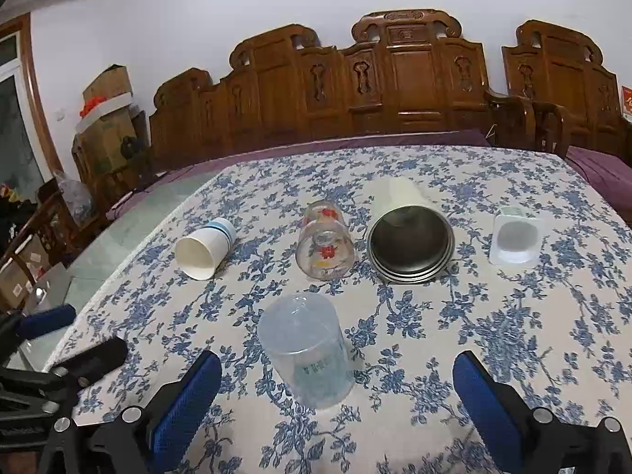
(1) Using a camera frame where z increases straight out from the lens, is the z value of the translucent plastic cup at pixel 298,331 smaller than that of the white paper cup at pixel 200,252?
Solution: Yes
(2) Scanning the photo from top to bottom, do you reach the translucent plastic cup at pixel 298,331 after the white paper cup at pixel 200,252?
Solution: Yes
(3) To fix the centring error on the white paper cup at pixel 200,252, should the camera be rotated left or right?
Solution: Left
(4) If the white paper cup at pixel 200,252 tows the translucent plastic cup at pixel 298,331 behind it, which way is the pair heading in the image, left or right?
Solution: Left
